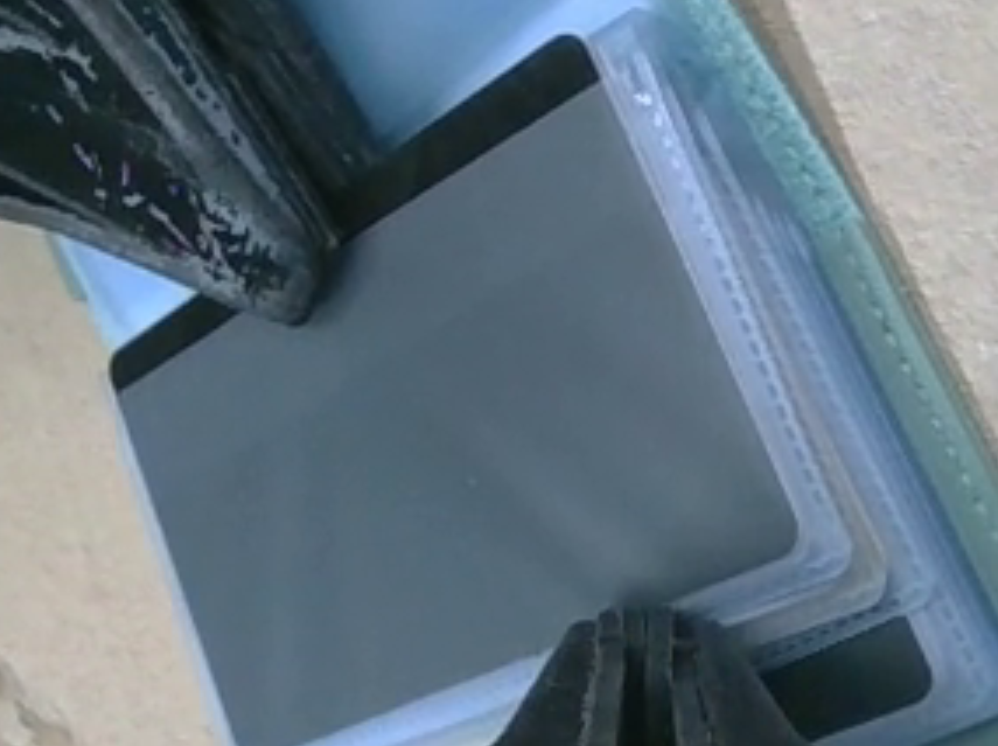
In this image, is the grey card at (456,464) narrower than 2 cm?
Nope
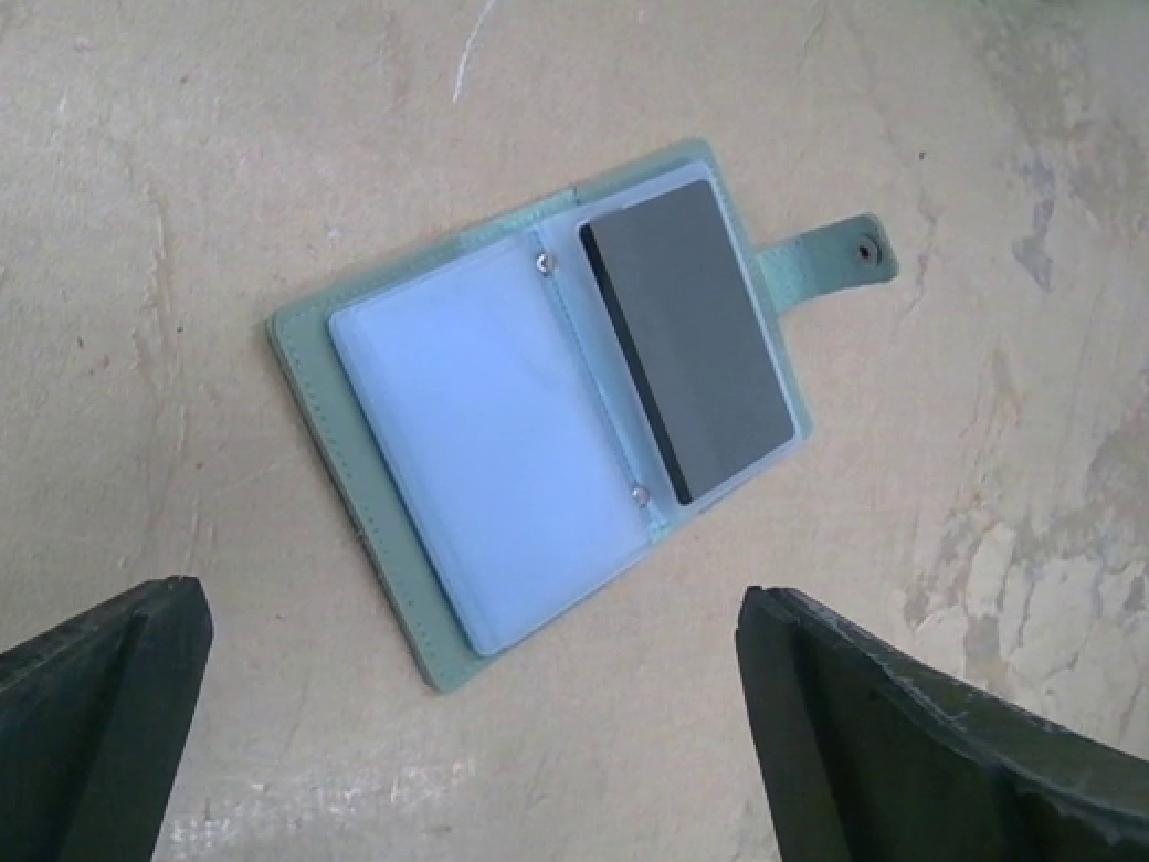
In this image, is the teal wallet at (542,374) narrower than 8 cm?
Nope
